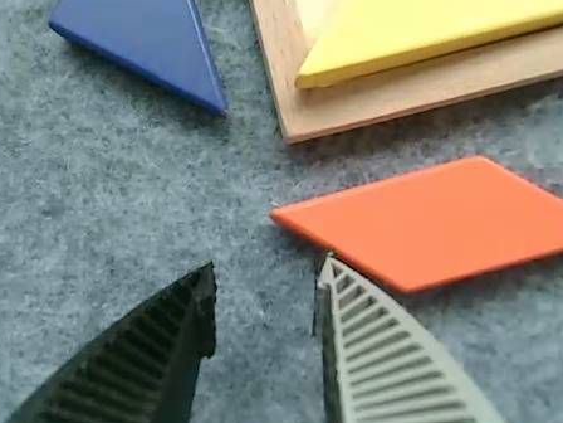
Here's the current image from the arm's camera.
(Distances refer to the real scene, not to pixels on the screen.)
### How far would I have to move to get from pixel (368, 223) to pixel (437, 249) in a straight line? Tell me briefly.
approx 1.6 cm

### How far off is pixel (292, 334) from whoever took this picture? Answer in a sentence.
That's 13.3 cm.

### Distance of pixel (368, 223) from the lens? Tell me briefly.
12.5 cm.

